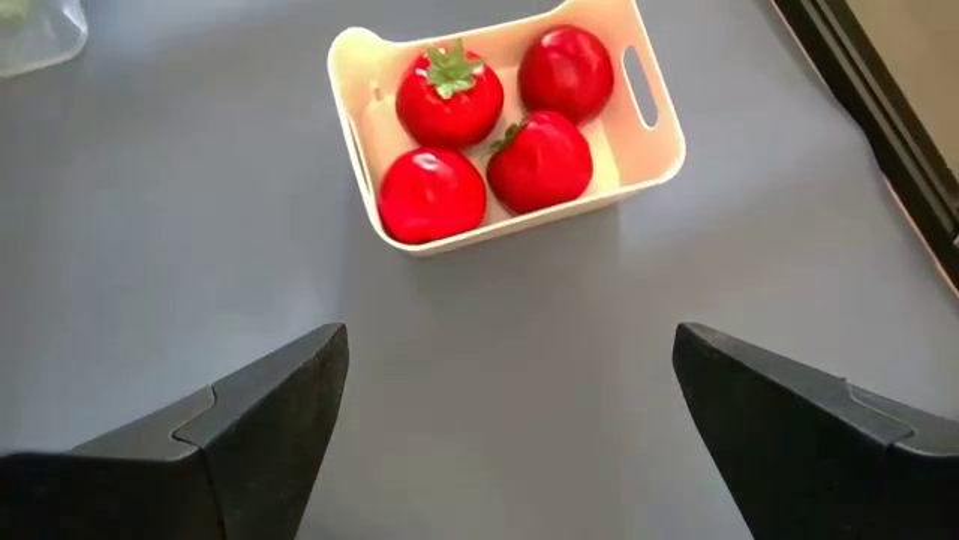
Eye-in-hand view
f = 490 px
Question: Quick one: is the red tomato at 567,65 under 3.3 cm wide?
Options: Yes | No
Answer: No

